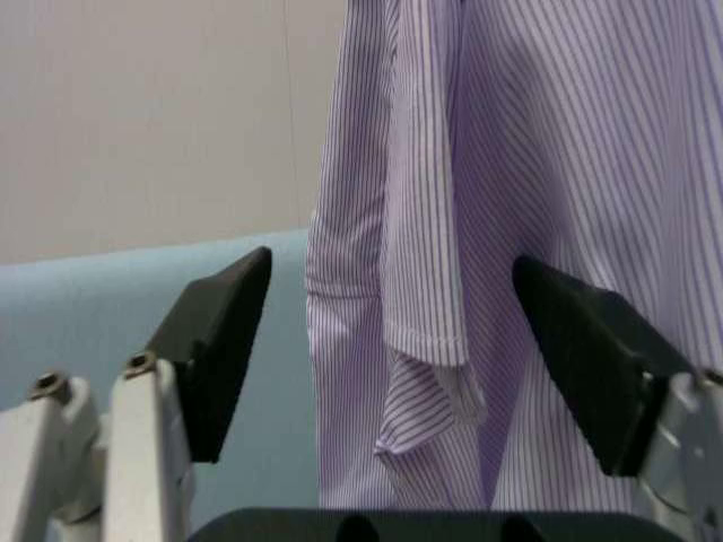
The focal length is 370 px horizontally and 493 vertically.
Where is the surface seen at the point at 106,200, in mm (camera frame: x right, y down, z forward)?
(-367, -79, 533)

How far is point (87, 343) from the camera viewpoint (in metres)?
0.467

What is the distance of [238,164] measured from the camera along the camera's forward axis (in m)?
0.565

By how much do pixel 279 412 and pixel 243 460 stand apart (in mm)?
70

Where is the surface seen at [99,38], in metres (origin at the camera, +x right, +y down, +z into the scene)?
(-0.370, -0.251, 0.522)

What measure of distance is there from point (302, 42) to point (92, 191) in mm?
352

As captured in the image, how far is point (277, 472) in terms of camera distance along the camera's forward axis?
529mm

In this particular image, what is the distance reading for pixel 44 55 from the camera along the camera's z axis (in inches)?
20.11

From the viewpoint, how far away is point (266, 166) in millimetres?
573

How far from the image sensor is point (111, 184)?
533 mm

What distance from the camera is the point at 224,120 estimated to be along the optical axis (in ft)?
1.832

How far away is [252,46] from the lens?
0.562m

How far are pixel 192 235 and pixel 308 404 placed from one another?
0.259 meters

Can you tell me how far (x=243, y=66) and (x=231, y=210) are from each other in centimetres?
16.7

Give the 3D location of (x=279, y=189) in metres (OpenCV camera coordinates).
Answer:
(-0.124, -0.099, 0.579)

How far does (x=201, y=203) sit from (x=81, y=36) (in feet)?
0.770

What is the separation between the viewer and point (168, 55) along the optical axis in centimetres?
54.0

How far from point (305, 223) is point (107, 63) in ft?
1.076
